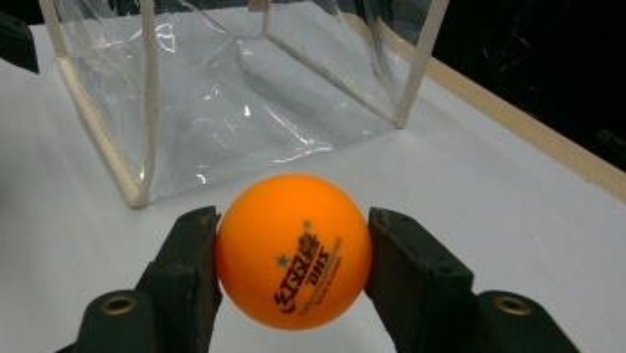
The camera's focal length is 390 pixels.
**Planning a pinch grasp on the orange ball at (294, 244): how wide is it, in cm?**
3.3 cm

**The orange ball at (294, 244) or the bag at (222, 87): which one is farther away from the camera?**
The bag

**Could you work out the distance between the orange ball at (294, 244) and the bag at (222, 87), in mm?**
303 mm

